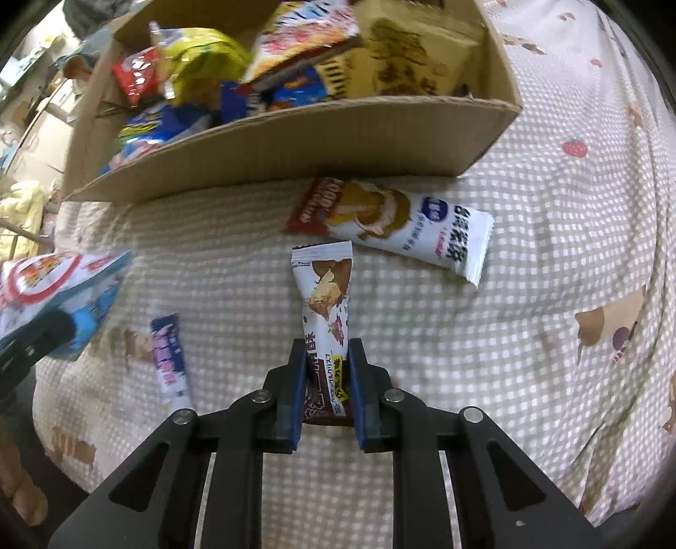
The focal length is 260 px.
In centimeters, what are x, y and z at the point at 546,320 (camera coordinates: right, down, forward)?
(11.7, 2.1, 10.1)

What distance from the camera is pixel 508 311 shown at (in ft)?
0.355

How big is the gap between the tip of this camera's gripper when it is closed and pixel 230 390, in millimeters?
68

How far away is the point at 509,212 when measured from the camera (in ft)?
0.379

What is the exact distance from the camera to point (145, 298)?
0.166m

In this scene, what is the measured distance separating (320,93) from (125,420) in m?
0.283

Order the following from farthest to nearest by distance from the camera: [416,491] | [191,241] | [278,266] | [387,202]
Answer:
[191,241], [278,266], [387,202], [416,491]

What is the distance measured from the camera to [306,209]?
0.134m

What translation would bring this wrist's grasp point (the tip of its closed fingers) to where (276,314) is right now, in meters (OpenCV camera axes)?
(-0.029, -0.018, 0.011)

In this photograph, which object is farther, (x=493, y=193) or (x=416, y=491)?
(x=493, y=193)

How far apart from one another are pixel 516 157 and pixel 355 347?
0.515ft

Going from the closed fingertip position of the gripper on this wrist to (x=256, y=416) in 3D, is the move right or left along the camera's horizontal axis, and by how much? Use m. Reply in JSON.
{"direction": "left", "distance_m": 0.022}

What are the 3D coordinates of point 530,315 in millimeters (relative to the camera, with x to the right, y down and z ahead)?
(106, 18, 105)

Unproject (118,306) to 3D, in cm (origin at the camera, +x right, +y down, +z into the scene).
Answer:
(-18.4, 2.3, 17.3)

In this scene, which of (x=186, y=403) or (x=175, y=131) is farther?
(x=186, y=403)

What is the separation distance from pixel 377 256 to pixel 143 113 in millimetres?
193

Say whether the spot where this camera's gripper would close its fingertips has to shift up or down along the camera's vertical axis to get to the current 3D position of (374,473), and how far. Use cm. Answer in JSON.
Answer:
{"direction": "down", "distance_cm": 6.7}

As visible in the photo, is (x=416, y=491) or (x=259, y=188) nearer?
(x=416, y=491)

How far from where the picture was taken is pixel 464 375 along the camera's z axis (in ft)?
0.359

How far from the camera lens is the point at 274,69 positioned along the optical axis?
0.094 m

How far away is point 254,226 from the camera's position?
152 millimetres

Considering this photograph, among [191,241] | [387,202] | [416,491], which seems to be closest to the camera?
[416,491]

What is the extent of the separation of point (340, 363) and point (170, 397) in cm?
13.1

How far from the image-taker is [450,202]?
4.88 inches

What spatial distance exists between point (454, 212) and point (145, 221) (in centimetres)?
23.3

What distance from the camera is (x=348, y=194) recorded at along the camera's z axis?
129mm

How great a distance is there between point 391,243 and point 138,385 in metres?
0.211
